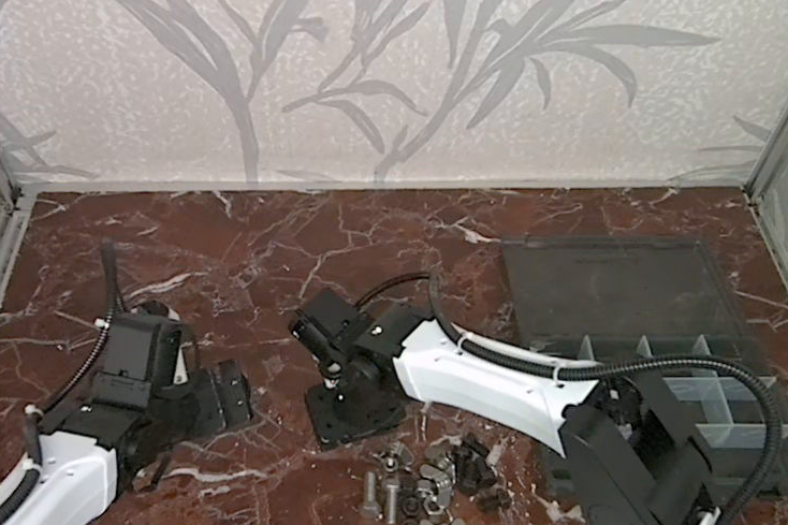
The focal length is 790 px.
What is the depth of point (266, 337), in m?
1.063
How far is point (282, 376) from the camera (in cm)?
102.7
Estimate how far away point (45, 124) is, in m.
1.183
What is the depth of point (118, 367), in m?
0.682
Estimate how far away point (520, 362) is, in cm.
62.1
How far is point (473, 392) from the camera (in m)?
0.643
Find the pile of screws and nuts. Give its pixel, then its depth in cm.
(426, 493), 91.2 cm
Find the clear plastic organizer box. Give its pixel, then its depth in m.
(599, 302), 1.104 m
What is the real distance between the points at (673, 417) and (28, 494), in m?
0.458
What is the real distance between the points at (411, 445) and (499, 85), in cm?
53.0
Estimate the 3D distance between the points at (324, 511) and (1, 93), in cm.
74.4
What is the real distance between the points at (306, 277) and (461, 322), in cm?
22.8
